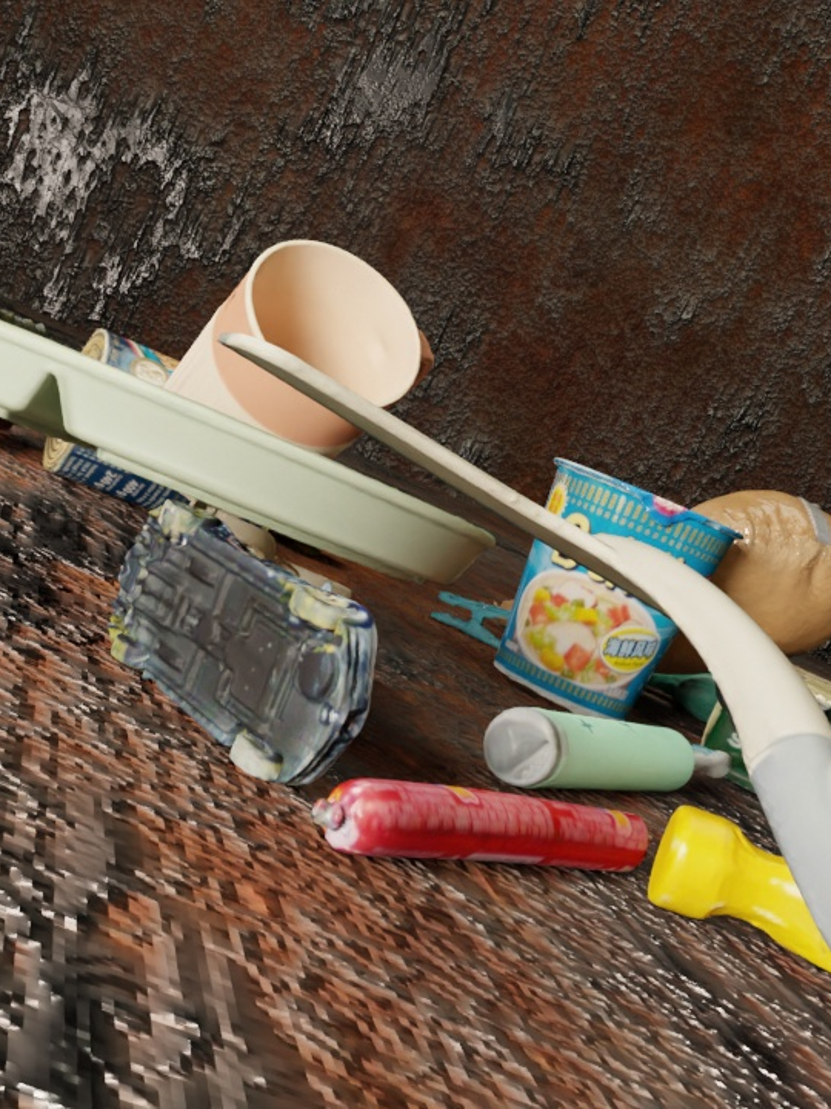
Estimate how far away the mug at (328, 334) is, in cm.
62.8
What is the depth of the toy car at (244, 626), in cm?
37.4
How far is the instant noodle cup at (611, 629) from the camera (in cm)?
69.8
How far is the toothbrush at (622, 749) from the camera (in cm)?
54.5
